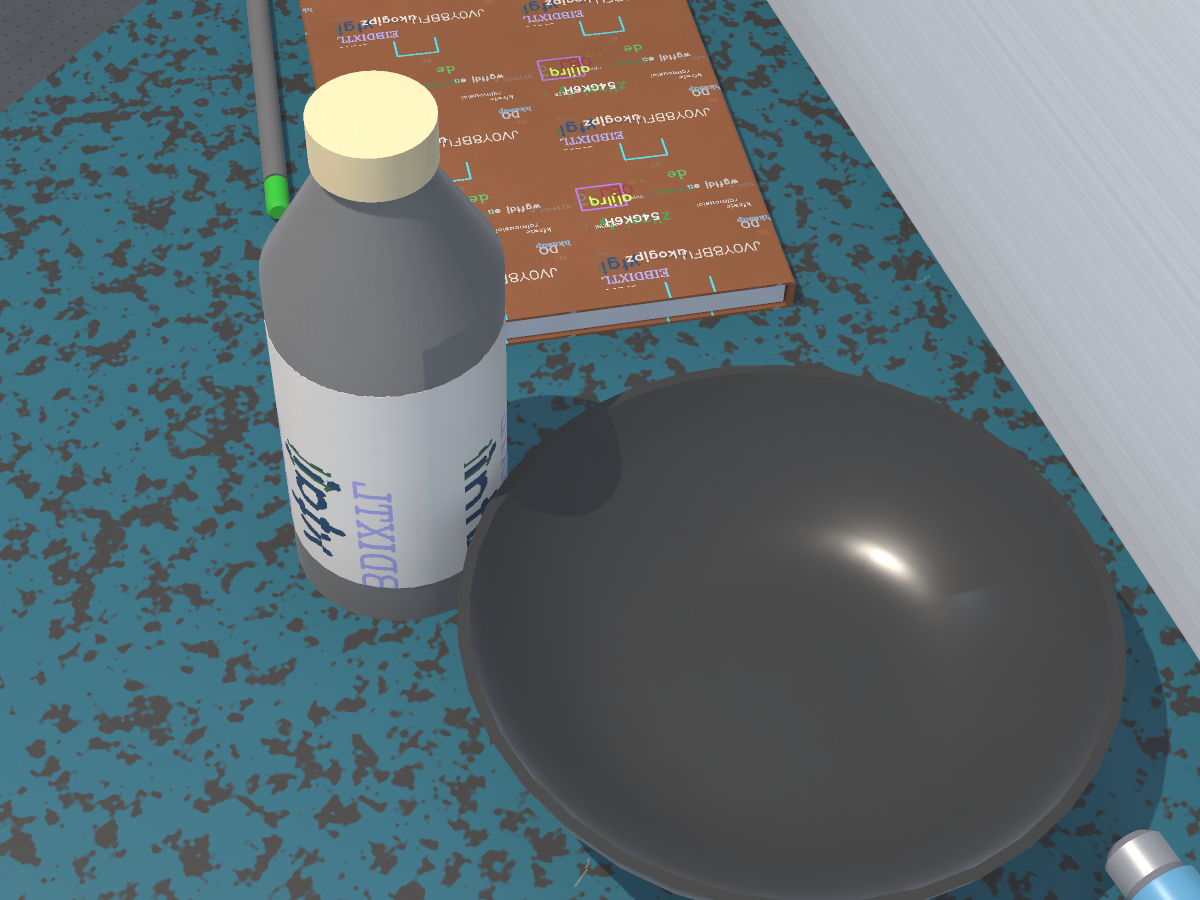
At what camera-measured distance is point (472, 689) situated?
48.8 centimetres

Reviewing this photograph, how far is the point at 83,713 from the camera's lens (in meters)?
0.531

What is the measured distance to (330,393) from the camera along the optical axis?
0.485m

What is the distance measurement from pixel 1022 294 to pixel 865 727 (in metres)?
0.147

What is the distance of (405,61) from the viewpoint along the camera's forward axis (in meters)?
0.688

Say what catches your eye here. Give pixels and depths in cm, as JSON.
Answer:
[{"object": "bowl", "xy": [791, 638], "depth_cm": 54.7}]

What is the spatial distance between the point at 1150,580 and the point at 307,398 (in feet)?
0.793

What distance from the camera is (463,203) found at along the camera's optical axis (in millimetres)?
479

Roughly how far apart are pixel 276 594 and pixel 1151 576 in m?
0.243

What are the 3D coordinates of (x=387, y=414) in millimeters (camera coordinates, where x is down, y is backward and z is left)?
(-9, -487, 51)

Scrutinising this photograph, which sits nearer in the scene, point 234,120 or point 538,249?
point 538,249

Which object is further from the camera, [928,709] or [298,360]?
[928,709]

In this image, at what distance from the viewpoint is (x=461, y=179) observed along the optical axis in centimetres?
65.1

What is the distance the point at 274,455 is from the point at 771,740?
169mm

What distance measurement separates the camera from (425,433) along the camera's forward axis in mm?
496

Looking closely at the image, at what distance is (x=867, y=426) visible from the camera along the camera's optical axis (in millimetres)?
560

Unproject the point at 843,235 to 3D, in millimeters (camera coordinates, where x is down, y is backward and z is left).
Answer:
(-69, -655, -79)

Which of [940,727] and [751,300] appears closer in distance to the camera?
[940,727]
